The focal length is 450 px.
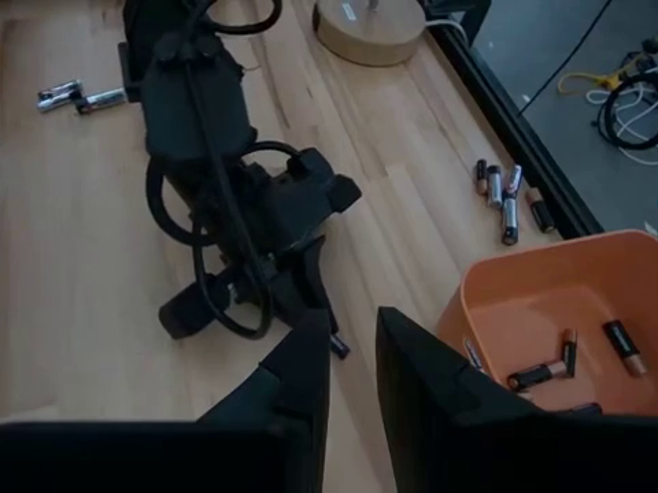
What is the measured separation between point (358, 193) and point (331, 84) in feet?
0.680

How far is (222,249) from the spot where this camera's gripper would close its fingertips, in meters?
0.220

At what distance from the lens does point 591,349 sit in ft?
1.342

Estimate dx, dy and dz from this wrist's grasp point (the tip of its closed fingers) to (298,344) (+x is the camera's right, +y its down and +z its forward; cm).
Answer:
(-0.9, -0.1, -2.6)

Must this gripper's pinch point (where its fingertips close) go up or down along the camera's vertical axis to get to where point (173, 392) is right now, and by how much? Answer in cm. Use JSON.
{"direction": "down", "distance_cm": 8.9}

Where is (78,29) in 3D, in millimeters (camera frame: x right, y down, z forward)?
(-286, -249, 489)

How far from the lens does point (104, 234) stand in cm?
37.2

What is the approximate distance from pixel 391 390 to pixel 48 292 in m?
0.343

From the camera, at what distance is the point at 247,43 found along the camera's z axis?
1.750ft

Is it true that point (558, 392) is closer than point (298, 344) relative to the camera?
No

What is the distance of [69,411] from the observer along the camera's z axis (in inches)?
11.80

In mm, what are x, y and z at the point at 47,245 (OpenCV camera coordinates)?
(-235, -1, 356)

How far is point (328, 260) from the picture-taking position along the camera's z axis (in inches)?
15.90

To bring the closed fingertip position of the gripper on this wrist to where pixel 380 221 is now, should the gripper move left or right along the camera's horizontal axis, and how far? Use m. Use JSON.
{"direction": "right", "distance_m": 0.046}

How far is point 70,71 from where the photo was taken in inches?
17.93

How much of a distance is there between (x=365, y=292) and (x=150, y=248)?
7.49 inches

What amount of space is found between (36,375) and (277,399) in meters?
0.325

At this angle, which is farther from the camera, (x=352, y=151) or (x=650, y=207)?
(x=650, y=207)

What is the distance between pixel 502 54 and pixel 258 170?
7.128ft

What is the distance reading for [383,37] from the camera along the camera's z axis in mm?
538

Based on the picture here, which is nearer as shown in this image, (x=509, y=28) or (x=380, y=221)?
(x=380, y=221)

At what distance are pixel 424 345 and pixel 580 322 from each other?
0.402 metres

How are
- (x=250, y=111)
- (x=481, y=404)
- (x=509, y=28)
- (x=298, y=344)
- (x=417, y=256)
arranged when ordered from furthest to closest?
1. (x=509, y=28)
2. (x=250, y=111)
3. (x=417, y=256)
4. (x=298, y=344)
5. (x=481, y=404)

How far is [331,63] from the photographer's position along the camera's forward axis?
0.544 m

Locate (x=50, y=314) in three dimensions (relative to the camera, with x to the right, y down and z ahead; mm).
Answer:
(-215, 52, 329)

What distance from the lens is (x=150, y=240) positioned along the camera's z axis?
0.378 meters

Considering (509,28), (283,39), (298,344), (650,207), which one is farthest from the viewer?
(509,28)
